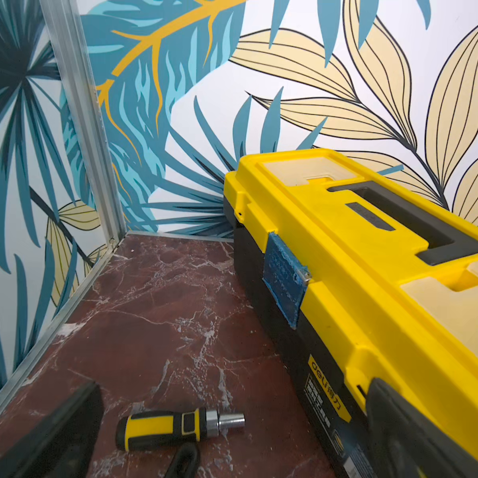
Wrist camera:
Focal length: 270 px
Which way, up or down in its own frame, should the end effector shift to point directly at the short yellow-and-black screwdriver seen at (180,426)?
To aim directly at the short yellow-and-black screwdriver seen at (180,426), the end effector must shift, in its own frame, down.
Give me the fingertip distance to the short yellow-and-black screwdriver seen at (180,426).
The fingertips are 190mm from the short yellow-and-black screwdriver seen at (180,426).
